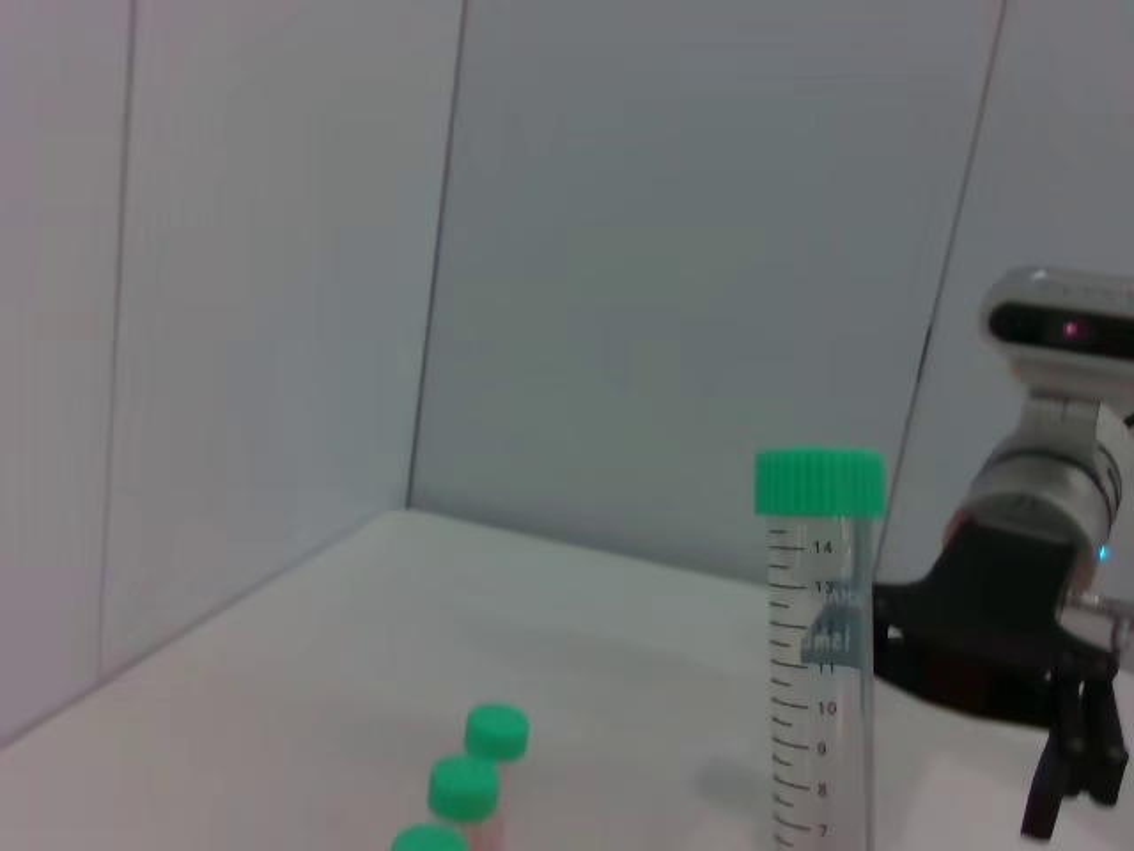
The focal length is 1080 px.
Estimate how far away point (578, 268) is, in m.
0.829
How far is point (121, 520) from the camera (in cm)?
53.0
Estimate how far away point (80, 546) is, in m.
0.504
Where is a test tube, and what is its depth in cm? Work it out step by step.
Pixel: (463, 780)
Opposite edges: (429, 803), (497, 803)
Size in the image = 497 - 429 = 68 px
Actual size: about 1.9 cm
Distance = focal length * actual size / size in the image = 1080 * 1.9 / 68 = 30.2 cm
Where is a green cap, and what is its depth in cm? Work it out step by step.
Pixel: (493, 727)
Opposite edges: (465, 733), (528, 733)
Size in the image = 528 - 465 = 63 px
Actual size: about 2.1 cm
Distance = focal length * actual size / size in the image = 1080 * 2.1 / 63 = 36.0 cm
